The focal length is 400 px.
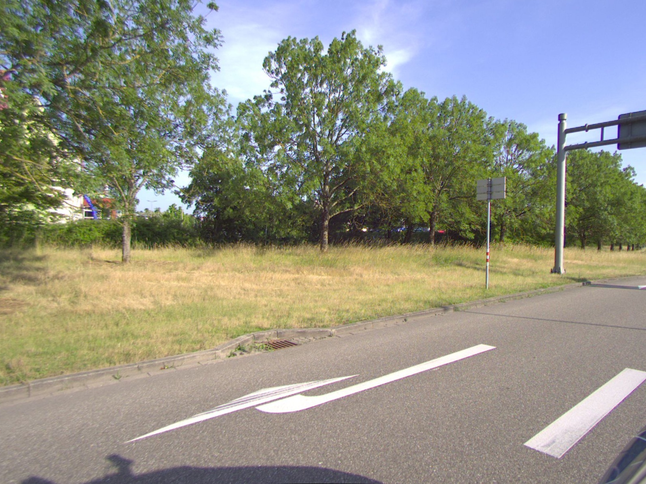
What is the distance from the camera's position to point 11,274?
11.1 m

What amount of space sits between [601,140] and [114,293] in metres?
20.0

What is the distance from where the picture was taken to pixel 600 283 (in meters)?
15.1

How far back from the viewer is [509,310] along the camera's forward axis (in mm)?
8854

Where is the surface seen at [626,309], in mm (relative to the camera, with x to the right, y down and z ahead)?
(6838, 1475, 9020)

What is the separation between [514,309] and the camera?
8.88m

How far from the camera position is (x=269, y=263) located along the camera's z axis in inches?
549

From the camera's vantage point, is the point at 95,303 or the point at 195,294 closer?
the point at 95,303

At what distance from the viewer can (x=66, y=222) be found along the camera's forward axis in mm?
23753

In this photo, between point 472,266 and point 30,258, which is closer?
point 30,258

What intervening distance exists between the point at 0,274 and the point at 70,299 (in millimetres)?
3857

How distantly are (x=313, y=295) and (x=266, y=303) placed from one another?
1562mm

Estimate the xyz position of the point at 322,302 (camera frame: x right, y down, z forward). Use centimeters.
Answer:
(-2, 131, 900)

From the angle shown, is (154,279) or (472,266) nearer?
(154,279)

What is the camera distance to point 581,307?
948cm

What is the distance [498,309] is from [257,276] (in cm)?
695

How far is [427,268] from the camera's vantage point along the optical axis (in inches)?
667

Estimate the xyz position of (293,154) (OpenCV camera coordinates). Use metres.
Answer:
(-1.29, -3.73, 17.68)

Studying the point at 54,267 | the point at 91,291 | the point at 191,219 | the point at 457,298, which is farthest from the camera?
the point at 191,219

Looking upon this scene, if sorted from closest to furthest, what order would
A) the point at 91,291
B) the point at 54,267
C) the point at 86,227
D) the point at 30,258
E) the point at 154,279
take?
the point at 91,291 → the point at 154,279 → the point at 54,267 → the point at 30,258 → the point at 86,227

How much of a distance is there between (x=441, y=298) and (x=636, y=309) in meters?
4.32

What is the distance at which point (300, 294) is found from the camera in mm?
10285

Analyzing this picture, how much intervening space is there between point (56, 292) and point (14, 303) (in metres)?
0.87
